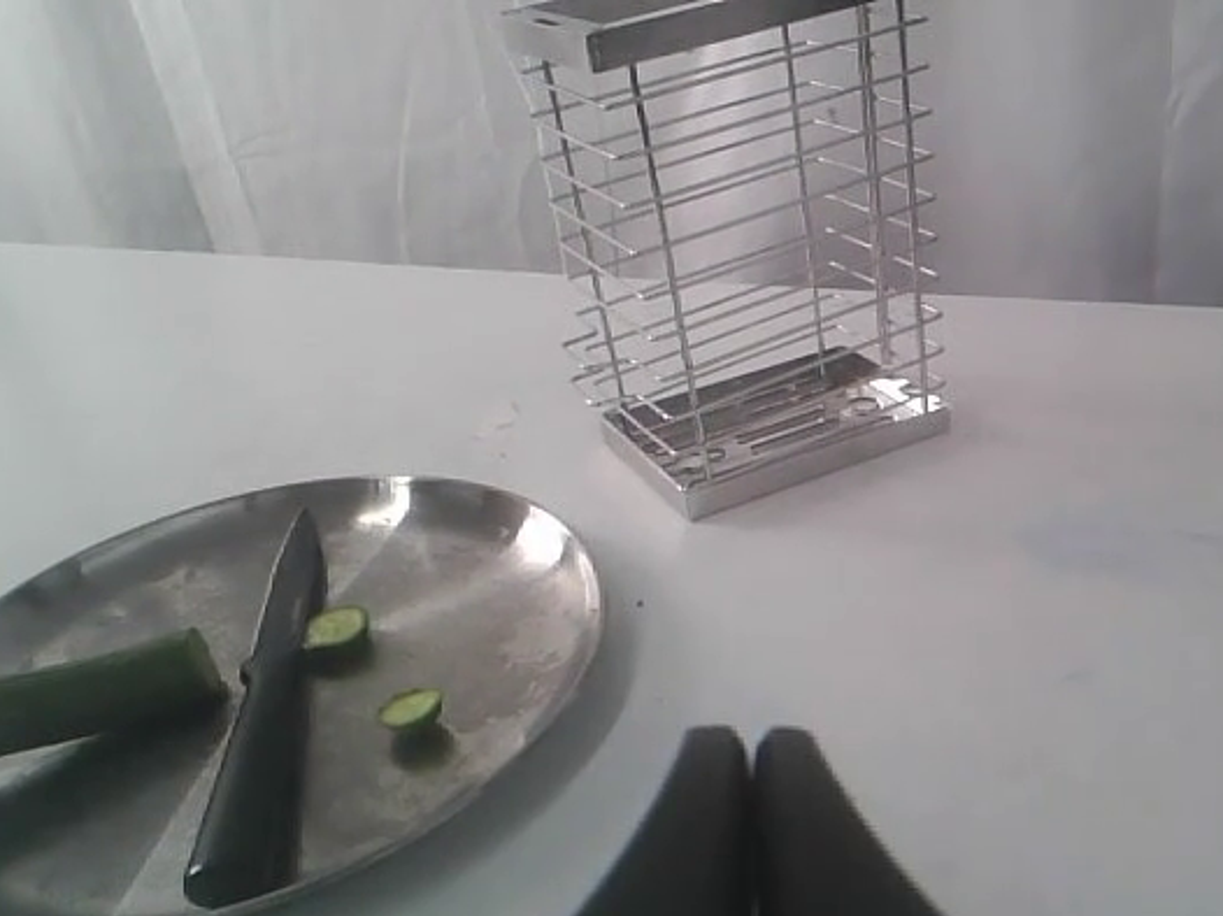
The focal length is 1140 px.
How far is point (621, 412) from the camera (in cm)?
59.4
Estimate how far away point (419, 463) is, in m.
0.587
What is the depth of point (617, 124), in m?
0.879
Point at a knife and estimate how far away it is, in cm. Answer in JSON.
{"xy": [245, 859], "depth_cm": 33.6}
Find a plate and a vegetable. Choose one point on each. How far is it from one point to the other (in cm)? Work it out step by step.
Plate: pixel (482, 594), depth ≈ 46.5 cm
Vegetable: pixel (161, 680), depth ≈ 40.6 cm
Difference in the image plane ≈ 10.2 cm
Depth difference = 46.5 - 40.6 = 5.9 cm
Distance = sqrt(difference in the image plane^2 + depth difference^2) = sqrt(10.2^2 + 5.9^2) = 11.8 cm
